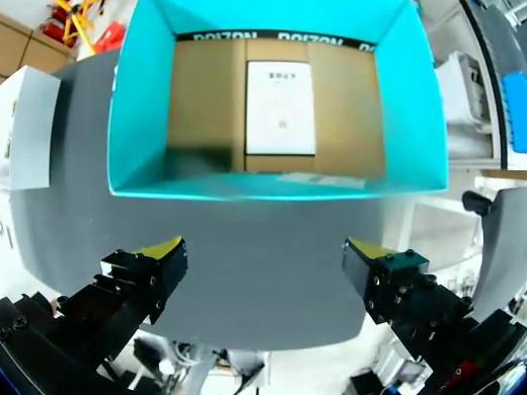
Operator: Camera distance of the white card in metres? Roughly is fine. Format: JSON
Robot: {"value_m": 0.34}
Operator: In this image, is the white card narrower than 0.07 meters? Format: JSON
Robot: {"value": false}
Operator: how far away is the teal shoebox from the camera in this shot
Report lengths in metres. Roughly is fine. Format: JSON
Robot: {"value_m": 0.23}
